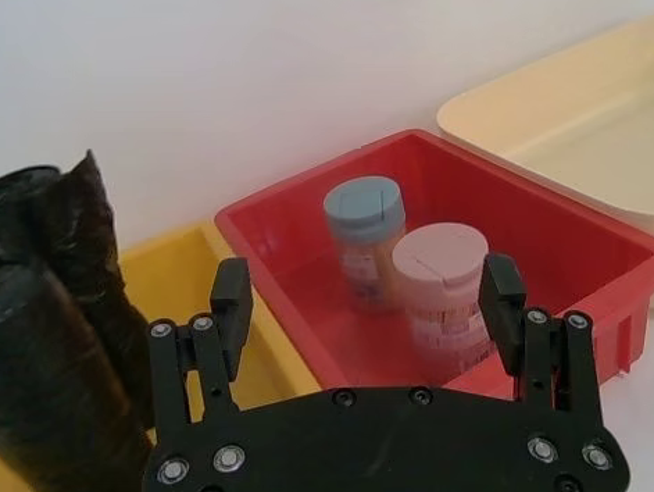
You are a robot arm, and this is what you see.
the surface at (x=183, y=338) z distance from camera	6.1 inches
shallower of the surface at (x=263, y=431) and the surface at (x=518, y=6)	the surface at (x=263, y=431)
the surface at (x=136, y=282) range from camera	16.3 inches
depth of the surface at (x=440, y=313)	11.0 inches
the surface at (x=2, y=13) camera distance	13.5 inches
